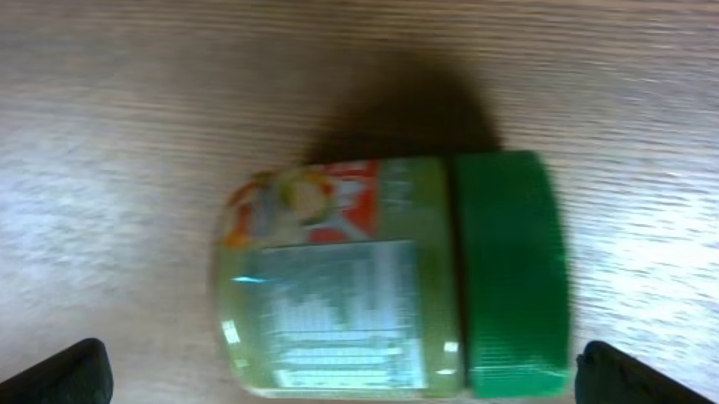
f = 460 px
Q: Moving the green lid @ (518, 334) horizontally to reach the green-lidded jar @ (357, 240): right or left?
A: left
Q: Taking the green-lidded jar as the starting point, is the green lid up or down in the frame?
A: down
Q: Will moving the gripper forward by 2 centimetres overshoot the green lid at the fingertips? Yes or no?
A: yes
